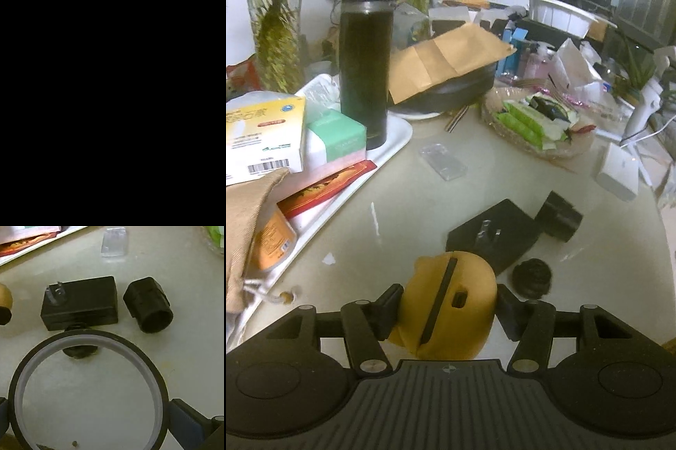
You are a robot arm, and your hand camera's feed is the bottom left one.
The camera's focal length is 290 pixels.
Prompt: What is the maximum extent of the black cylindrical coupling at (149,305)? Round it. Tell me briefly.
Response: Somewhere around 0.06 m.

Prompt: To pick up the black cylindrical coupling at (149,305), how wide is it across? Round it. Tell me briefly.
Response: 0.04 m or so.

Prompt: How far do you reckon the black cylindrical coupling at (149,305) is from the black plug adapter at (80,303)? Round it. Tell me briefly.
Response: I get 0.08 m.

